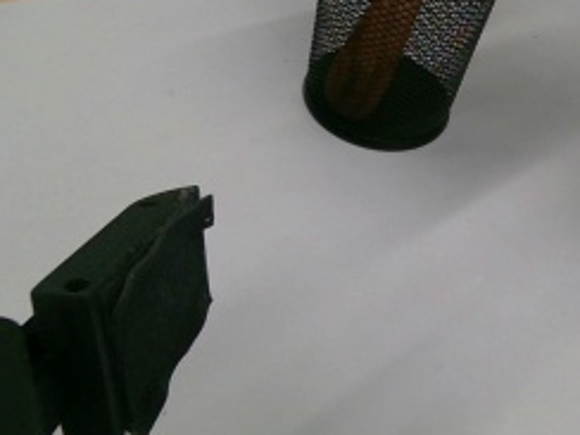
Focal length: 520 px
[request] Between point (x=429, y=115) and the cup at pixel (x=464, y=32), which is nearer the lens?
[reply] cup at pixel (x=464, y=32)
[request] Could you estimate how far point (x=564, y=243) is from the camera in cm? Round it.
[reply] 23
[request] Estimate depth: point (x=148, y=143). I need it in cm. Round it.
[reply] 25
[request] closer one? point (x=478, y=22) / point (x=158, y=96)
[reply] point (x=478, y=22)
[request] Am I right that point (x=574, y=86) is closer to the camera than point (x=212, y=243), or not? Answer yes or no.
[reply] No.
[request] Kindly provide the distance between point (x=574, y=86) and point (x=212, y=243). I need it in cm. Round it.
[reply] 26
